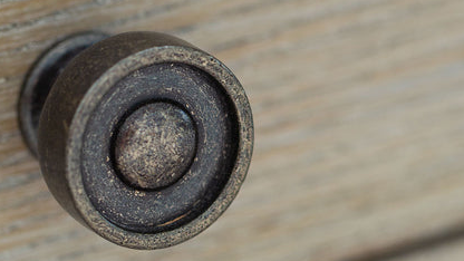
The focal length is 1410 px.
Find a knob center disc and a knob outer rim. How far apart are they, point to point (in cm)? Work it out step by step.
Knob center disc: pixel (155, 146), depth ≈ 20.8 cm
Knob outer rim: pixel (87, 97), depth ≈ 20.4 cm
Offset in the image plane ≈ 1.2 cm
Depth offset = 20.8 − 20.4 = 0.4 cm
Distance = √(offset in the image plane² + depth offset²) = √(1.2² + 0.4²) = 1.3 cm
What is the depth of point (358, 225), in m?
0.271
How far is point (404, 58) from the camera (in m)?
0.264
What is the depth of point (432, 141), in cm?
27.2
